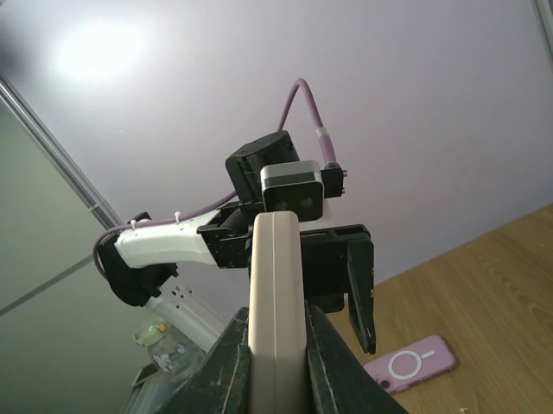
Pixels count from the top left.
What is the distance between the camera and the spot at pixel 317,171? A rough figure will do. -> I'd say 23 centimetres.
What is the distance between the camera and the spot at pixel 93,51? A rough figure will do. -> I'd say 70 centimetres.
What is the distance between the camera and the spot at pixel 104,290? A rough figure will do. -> I'd say 94 centimetres.
